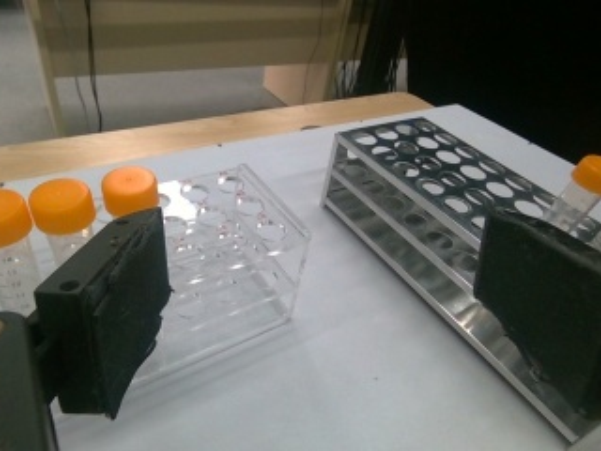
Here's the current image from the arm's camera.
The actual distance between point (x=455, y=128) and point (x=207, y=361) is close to 46.2 centimetres.
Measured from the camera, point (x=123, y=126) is 176.6 centimetres away.
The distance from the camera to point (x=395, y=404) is 23.4 centimetres.
